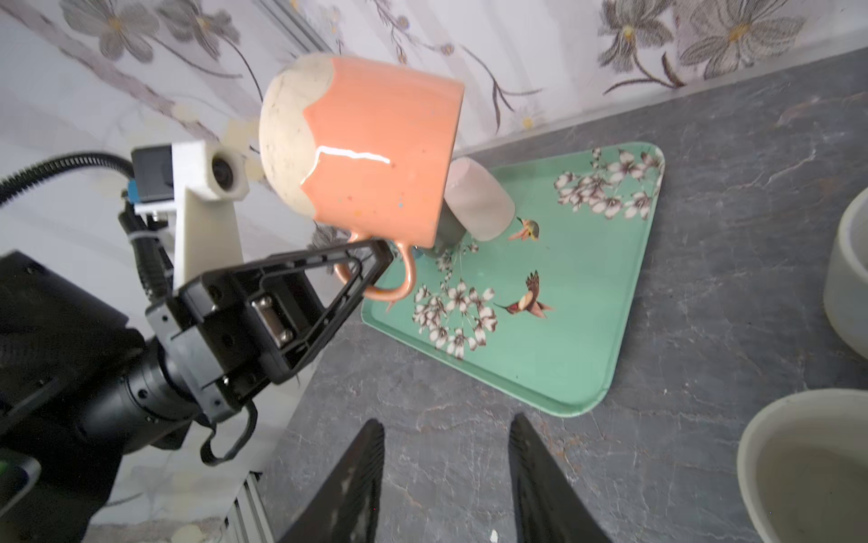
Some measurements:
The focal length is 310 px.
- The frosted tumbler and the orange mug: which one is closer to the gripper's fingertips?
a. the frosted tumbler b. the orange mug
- b
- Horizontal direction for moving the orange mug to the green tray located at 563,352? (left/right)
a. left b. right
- b
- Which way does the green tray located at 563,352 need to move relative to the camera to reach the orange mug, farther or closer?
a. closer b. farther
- a
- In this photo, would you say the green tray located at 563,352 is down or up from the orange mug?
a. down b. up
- a
